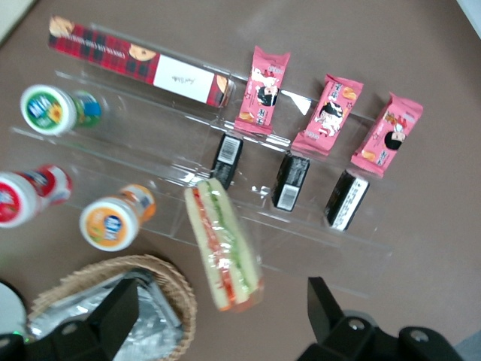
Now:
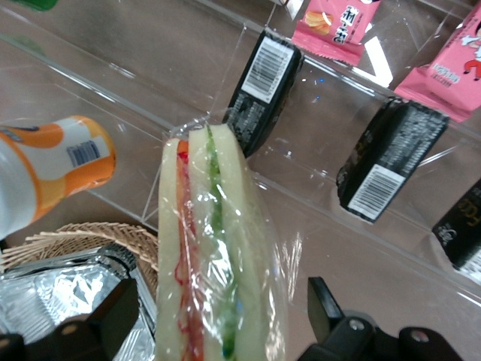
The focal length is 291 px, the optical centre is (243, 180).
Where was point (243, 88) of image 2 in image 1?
[218, 159]
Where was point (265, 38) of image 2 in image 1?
[226, 136]
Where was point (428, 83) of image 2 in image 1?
[305, 140]
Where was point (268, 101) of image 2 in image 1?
[232, 164]
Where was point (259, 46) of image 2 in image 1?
[223, 140]
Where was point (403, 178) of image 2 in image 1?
[298, 188]
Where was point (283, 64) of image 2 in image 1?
[236, 146]
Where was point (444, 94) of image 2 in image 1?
[314, 144]
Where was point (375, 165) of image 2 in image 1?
[285, 185]
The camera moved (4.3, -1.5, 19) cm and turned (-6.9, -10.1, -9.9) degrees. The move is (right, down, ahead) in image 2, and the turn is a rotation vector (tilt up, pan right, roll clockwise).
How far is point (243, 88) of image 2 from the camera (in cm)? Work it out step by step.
Match in image 1: (218, 159)
Lens distortion: small
Corrected for the turn = (218, 159) rotated by (6.9, 10.1, 9.9) degrees = (276, 124)
Parallax in y = 124 - 88 = 36 px
Pixels from centre = 124 - 180 = -56 px
Depth = (focal length × move down - pixels from centre × move ahead) / parallax = (291 × (-1.5) - (-56) × 19) / 36 = (-436.5 - (-1064)) / 36 = 627.5 / 36 = 17.4 cm
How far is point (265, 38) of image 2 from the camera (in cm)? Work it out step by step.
Match in image 1: (226, 136)
Lens distortion: small
Corrected for the turn = (226, 136) rotated by (6.9, 10.1, 9.9) degrees = (289, 101)
Parallax in y = 101 - 38 = 63 px
Pixels from centre = 101 - 180 = -79 px
Depth = (focal length × move down - pixels from centre × move ahead) / parallax = (291 × (-1.5) - (-79) × 19) / 63 = (-436.5 - (-1501)) / 63 = 1064.5 / 63 = 16.9 cm
